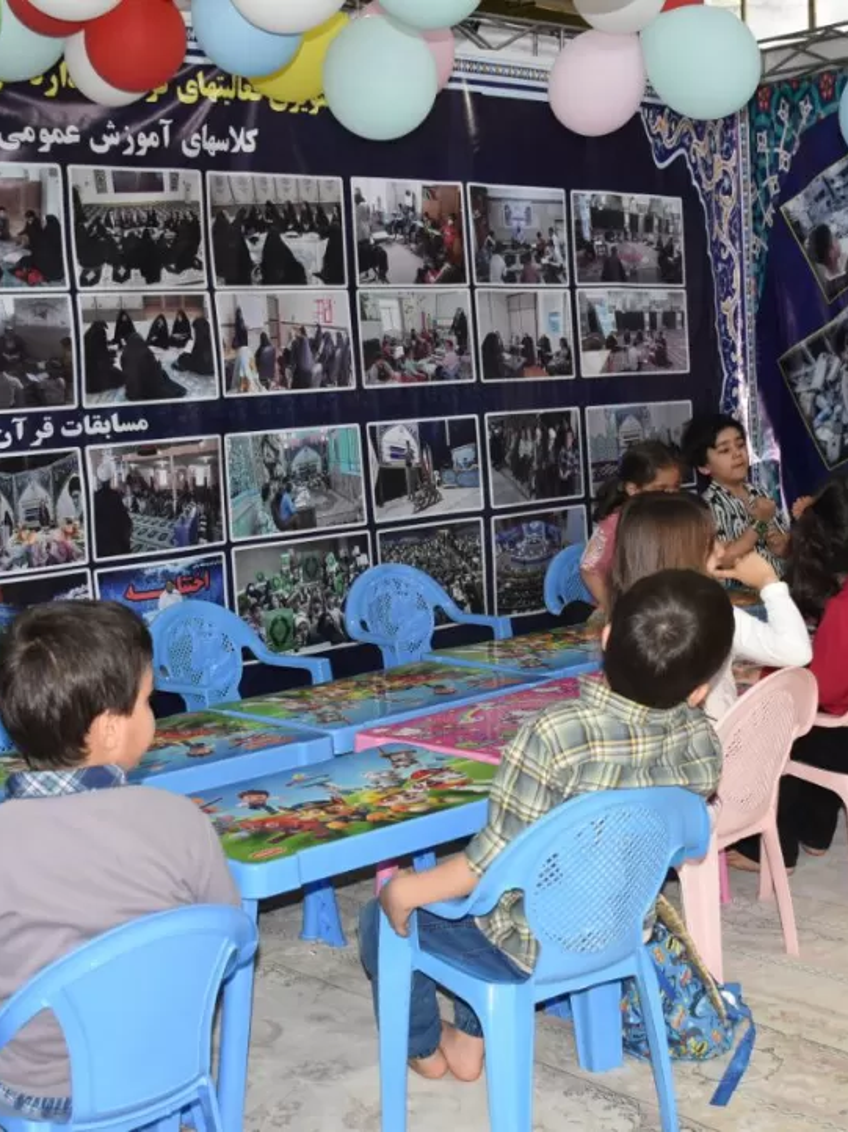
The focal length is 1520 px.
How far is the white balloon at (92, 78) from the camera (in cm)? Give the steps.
Opposite edges: (66, 38), (130, 104)
Physical span ~ 29.8 cm
Span in the image = sqrt((130 - 66)**2 + (104 - 38)**2) = 92 px
Depth = focal length * physical span / span in the image = 1520 * 29.8 / 92 = 492.3 cm
